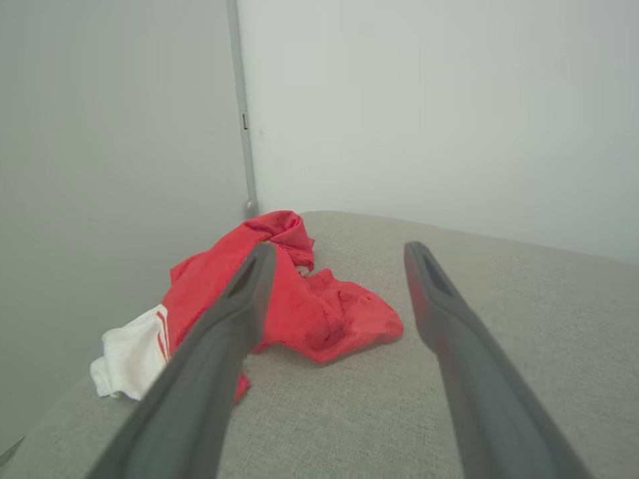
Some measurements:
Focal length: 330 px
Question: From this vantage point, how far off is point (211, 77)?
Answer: Approximately 71.6 cm.

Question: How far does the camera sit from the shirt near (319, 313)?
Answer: Approximately 27.2 cm.

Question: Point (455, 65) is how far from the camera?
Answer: Approximately 56.9 cm.

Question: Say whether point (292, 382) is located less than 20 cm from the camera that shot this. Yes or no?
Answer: No.

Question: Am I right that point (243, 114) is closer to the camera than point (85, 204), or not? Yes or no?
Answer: No.

